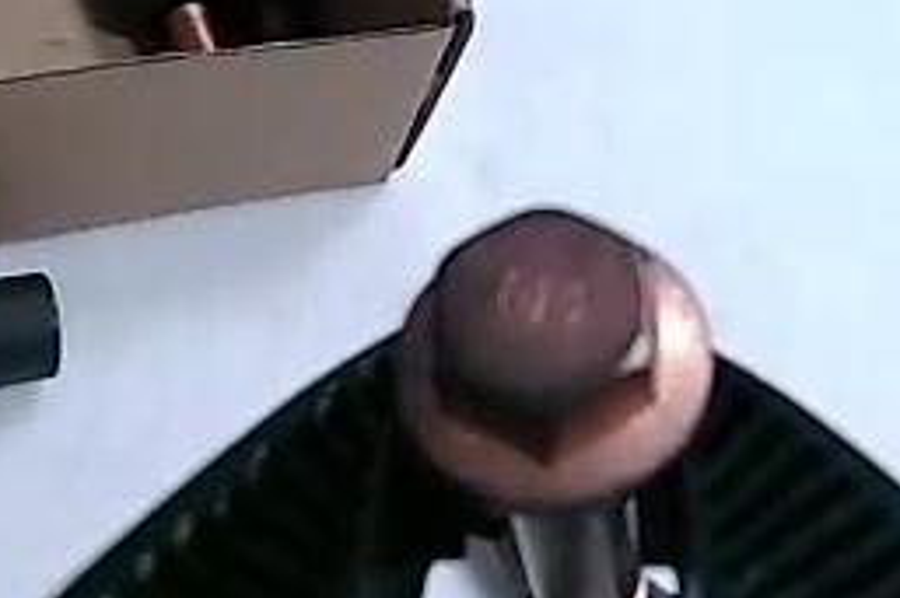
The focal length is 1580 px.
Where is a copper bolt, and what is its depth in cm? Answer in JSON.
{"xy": [551, 340], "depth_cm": 10.9}
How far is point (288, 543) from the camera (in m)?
0.10
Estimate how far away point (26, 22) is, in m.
0.31
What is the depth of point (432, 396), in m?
0.11
